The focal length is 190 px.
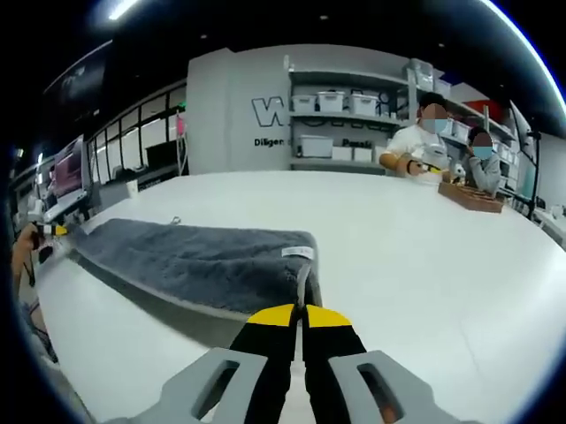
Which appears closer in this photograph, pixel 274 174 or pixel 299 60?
pixel 274 174

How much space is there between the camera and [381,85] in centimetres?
179.7

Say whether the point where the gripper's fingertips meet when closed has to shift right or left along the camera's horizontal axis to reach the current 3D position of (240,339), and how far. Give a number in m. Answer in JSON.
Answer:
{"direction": "left", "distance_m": 0.035}

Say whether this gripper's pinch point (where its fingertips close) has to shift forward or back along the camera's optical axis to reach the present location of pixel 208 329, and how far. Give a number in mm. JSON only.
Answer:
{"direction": "forward", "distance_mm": 37}

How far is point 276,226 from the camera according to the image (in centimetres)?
40.0

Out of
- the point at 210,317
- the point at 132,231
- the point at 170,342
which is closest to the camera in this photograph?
the point at 170,342

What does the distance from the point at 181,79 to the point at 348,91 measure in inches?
125.41

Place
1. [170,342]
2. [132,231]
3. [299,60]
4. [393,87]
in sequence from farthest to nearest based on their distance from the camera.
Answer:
[299,60], [393,87], [132,231], [170,342]

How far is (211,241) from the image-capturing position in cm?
32.7

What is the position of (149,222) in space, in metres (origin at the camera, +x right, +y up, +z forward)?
(-0.400, -0.006, 0.410)

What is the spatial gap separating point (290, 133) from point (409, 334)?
8.711 ft

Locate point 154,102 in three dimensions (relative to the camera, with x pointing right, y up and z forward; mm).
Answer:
(-3136, 2662, 2728)

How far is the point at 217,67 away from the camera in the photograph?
78.59 inches

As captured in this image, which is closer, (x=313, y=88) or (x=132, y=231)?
(x=132, y=231)

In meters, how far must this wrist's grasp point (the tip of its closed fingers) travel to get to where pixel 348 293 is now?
0.115

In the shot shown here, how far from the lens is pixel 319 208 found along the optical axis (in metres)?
0.504

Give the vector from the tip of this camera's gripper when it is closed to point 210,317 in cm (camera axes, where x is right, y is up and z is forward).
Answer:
(-10.7, -5.9, 5.4)

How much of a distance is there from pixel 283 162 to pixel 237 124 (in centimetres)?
94.2

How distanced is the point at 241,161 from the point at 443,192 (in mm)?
2628

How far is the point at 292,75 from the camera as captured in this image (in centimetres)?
176.6

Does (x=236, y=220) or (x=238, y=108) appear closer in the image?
(x=236, y=220)

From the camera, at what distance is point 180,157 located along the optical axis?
2.431 meters

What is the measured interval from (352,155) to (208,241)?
2242 millimetres

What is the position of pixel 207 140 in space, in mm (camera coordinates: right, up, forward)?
(-1311, 1233, 2480)

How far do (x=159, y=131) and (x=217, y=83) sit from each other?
2.003 meters

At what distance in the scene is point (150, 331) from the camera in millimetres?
143

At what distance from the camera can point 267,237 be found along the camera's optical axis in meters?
0.342
